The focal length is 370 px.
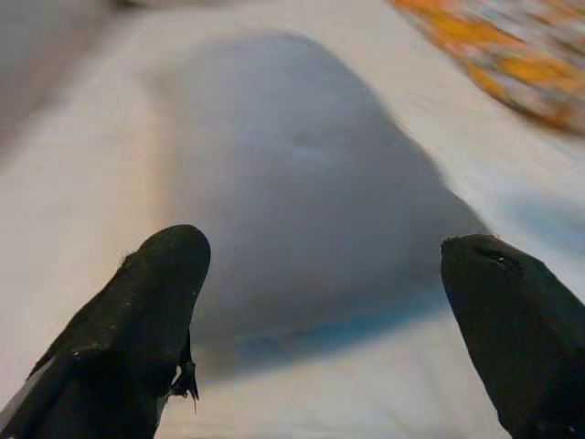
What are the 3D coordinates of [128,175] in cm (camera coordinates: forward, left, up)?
(49.2, 22.0, 5.9)

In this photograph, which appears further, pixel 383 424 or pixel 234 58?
pixel 234 58

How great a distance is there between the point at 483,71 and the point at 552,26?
25.1 centimetres

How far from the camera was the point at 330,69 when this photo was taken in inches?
14.02

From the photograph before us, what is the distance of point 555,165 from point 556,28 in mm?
426

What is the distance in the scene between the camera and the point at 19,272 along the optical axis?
39.4 centimetres

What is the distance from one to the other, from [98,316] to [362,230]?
0.209 meters

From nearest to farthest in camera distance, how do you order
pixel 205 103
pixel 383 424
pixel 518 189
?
pixel 383 424, pixel 205 103, pixel 518 189

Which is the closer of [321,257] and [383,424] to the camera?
[321,257]

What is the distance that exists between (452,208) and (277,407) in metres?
0.208

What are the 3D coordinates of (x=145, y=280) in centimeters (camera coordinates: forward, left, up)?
(7.1, 2.8, -1.2)

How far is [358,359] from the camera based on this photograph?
311mm

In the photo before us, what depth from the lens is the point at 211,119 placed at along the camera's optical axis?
0.321 meters

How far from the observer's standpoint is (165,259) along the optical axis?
0.080 m

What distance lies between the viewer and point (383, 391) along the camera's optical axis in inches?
11.82

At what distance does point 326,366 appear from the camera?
30.9 cm

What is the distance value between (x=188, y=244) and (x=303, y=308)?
7.07 inches

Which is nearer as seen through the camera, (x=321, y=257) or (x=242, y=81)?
(x=321, y=257)

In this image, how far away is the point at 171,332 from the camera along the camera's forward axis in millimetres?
76

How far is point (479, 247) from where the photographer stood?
85mm

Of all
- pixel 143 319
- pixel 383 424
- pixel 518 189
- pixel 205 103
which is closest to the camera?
pixel 143 319

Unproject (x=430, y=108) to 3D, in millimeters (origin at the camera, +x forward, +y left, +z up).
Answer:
(560, -202, 167)

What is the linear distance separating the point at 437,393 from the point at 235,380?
16.4 cm
